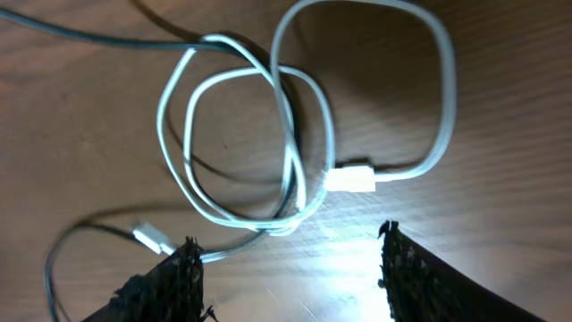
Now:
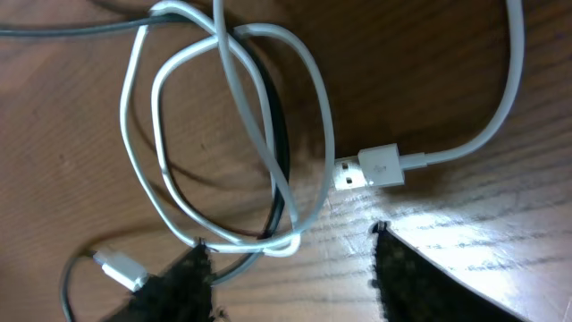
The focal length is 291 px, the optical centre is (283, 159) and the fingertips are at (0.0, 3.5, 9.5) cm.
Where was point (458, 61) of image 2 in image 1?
[414, 117]
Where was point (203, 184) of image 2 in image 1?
[218, 176]
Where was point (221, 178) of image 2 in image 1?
[235, 172]
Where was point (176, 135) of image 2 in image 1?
[202, 135]
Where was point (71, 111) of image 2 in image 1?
[104, 101]
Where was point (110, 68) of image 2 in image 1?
[153, 73]
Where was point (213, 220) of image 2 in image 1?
[222, 205]
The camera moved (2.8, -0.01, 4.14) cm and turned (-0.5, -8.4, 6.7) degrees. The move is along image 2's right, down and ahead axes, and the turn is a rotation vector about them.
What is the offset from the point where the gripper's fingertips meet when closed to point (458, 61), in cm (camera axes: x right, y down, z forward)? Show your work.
Same point in image 1: (414, 117)
Lens distortion: small
Without the rotation = (414, 117) rotated by (0.5, 8.4, -6.7) degrees = (463, 92)
Shift in y = 92 - 61 = 31 px
Pixels from centre = 92 - 159 = -67 px
Depth = (focal length · move down - pixels from centre · move ahead) / shift = (291 · (-0.01) - (-67) · 4.14) / 31 = (-2.91 - (-277.38)) / 31 = 274.47 / 31 = 8.9 cm
Right of the camera = (x - centre x) · depth / focal length = (458 - 283) · 8.9 / 291 = 5.4 cm
Down from the camera = (y - centre y) · depth / focal length = (61 - 159) · 8.9 / 291 = -3.0 cm
From the fingertips = (right, down, depth) - fingertips = (5.4, -3.0, 8.9) - (0.0, 3.5, 9.5) = (5.4, -6.5, -0.6) cm
Is that point where the fingertips would close? no
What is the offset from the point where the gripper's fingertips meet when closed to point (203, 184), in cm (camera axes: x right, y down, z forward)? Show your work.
Same point in image 1: (218, 176)
Lens distortion: small
Without the rotation = (218, 176) rotated by (0.5, 8.4, -6.7) degrees = (264, 178)
Shift in x = 264 - 203 = 61 px
Pixels from centre = 264 - 283 = -19 px
Depth = (focal length · move right - pixels from centre · move ahead) / shift = (291 · 2.8 - (-19) · 4.14) / 61 = (814.8 - (-78.66)) / 61 = 893.46 / 61 = 14.6 cm
Right of the camera = (x - centre x) · depth / focal length = (203 - 283) · 14.6 / 291 = -4.0 cm
Down from the camera = (y - centre y) · depth / focal length = (184 - 159) · 14.6 / 291 = 1.3 cm
From the fingertips = (right, down, depth) - fingertips = (-4.0, 1.3, 14.6) - (0.0, 3.5, 9.5) = (-4.0, -2.2, 5.1) cm
Is that point where the fingertips would close? no
